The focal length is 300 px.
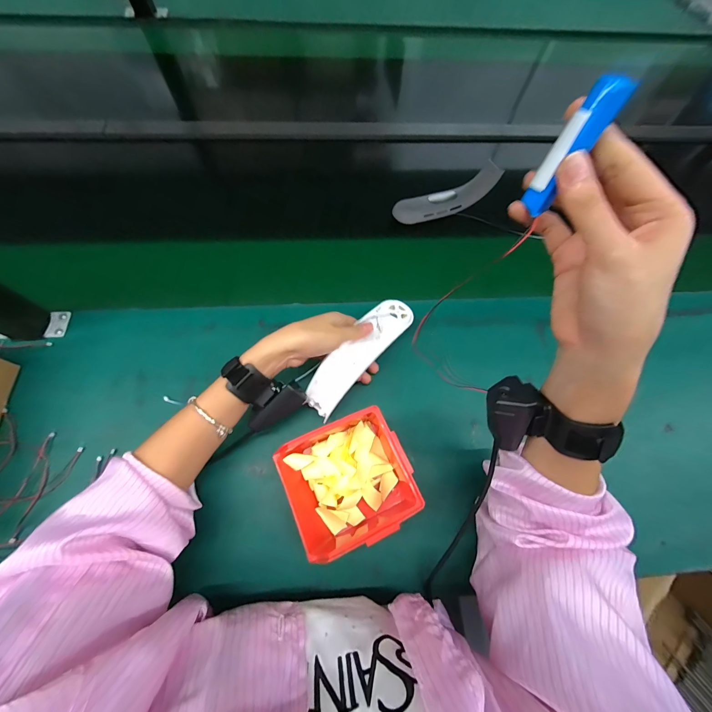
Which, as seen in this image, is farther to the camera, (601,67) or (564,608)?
(601,67)

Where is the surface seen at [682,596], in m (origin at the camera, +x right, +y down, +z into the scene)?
(0.625, 0.461, 0.576)

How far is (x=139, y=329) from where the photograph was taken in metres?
0.436

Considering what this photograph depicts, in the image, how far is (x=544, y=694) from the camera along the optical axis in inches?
7.33

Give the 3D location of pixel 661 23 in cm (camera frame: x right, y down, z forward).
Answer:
(93.5, -101.5, 91.9)

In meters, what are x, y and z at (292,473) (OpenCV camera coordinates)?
(-0.077, 0.142, 0.363)

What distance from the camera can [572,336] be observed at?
203 mm

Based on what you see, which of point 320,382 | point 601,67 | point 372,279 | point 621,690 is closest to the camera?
point 621,690

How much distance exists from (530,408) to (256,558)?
330 millimetres

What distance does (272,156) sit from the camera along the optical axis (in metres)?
1.008

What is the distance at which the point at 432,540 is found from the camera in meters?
0.373

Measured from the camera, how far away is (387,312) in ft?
1.374

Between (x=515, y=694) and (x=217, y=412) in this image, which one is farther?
(x=217, y=412)

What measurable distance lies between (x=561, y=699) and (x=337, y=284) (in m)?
0.558

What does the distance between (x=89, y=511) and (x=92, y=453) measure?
0.170m

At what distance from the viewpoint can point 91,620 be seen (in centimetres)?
19.8

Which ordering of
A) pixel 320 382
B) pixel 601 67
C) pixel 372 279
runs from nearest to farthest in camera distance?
pixel 320 382, pixel 372 279, pixel 601 67

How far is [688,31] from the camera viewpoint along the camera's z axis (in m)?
0.887

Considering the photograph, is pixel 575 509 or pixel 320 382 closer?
pixel 575 509

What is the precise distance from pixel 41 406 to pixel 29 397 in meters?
0.022

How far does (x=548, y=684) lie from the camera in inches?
7.40

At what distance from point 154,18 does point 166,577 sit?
49.38 inches

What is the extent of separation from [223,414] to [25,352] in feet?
1.123
